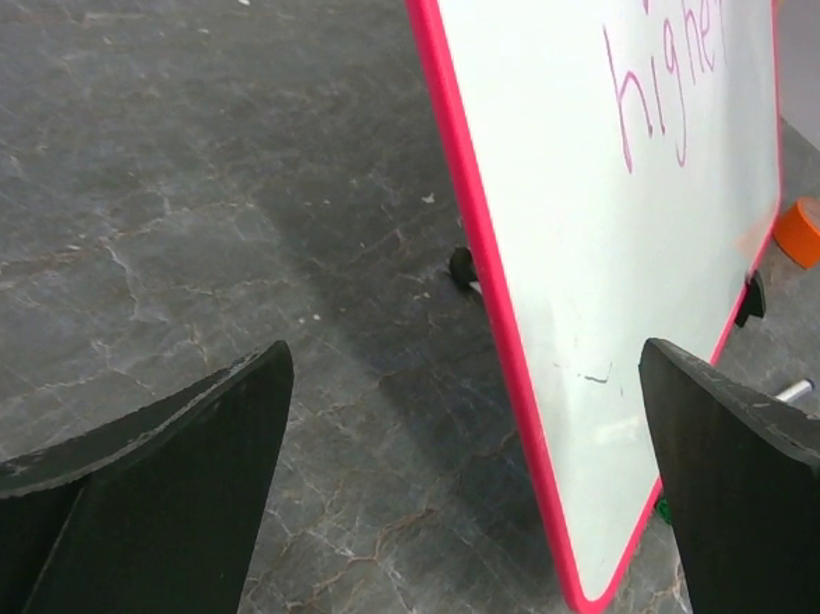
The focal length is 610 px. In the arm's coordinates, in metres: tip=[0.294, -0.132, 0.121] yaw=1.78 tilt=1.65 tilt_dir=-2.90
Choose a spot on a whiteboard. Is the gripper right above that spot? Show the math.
Whiteboard: at (594, 45)
Where the gripper would land: (355, 529)
Offset right in the image ≈ 0.026 m
Offset up in the image ≈ 0.103 m
Image right, in the arm's axes = (cos(yaw), sin(yaw)) = (cos(1.78), sin(1.78)) = (-0.208, 0.978)
Image up, in the arm's axes = (-sin(yaw), cos(yaw)) = (-0.978, -0.208)
Move = offset right * image right + offset up * image up = 0.026 * (-0.208, 0.978) + 0.103 * (-0.978, -0.208) = (-0.106, 0.004) m
Goal = tip + move = (0.294, -0.132) + (-0.106, 0.004) = (0.188, -0.128) m
Length of the move = sqrt((-0.106)^2 + 0.004^2) = 0.106 m
Lined up (within 0.02 m)? 0.106 >= 0.02, so no
